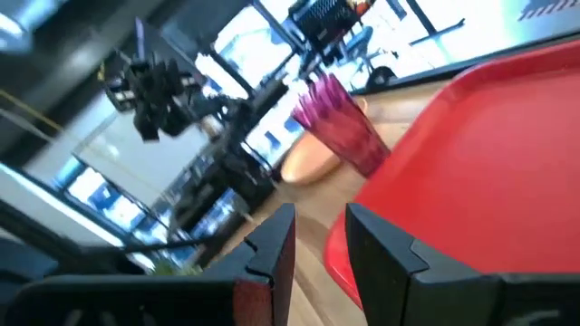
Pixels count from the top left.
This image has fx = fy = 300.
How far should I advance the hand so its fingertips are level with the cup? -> Ignoring sideways offset, the cup is ahead of the fingertips along the gripper's pointing direction by 32.4 centimetres.
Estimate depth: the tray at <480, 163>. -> From the viewpoint of this photo, the tray is 32.1 centimetres away.
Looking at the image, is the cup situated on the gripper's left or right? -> Horizontally, the cup is offset from the gripper to the right.
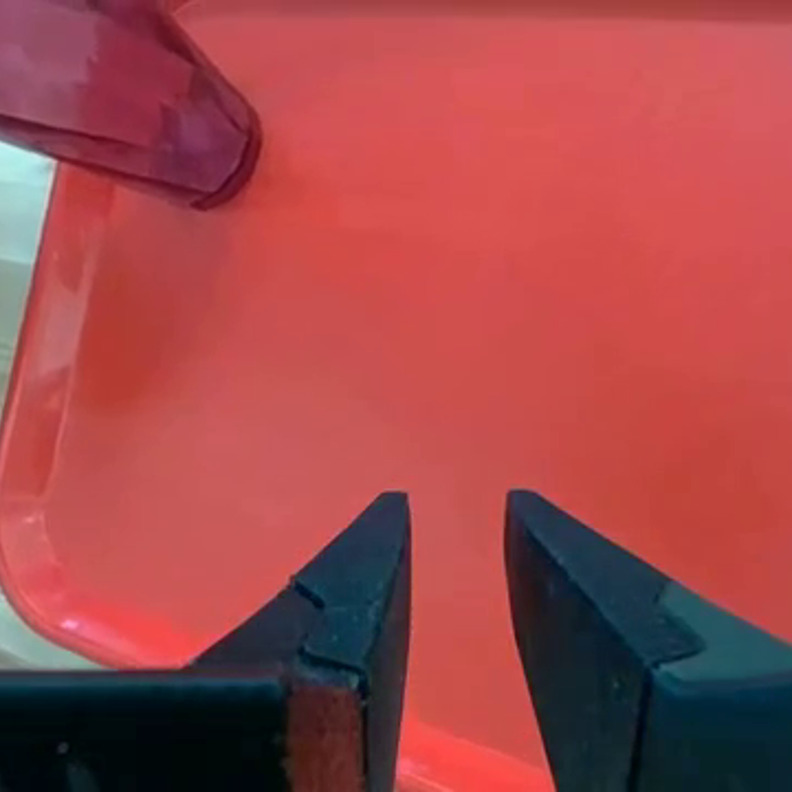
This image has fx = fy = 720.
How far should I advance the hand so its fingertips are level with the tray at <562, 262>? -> Ignoring sideways offset, the tray at <562, 262> is ahead of the fingertips along the gripper's pointing direction by 19.8 centimetres.
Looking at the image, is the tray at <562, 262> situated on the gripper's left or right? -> Horizontally, the tray at <562, 262> is offset from the gripper to the right.
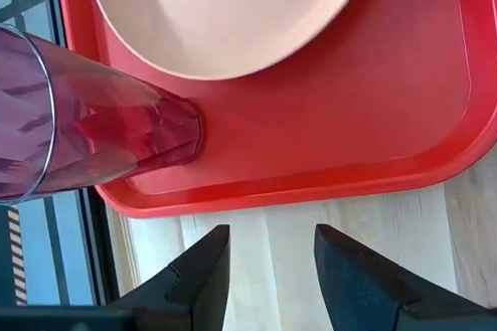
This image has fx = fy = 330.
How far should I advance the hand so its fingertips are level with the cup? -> Ignoring sideways offset, the cup is ahead of the fingertips along the gripper's pointing direction by 6.2 centimetres.
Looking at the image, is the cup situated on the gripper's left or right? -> Horizontally, the cup is offset from the gripper to the left.
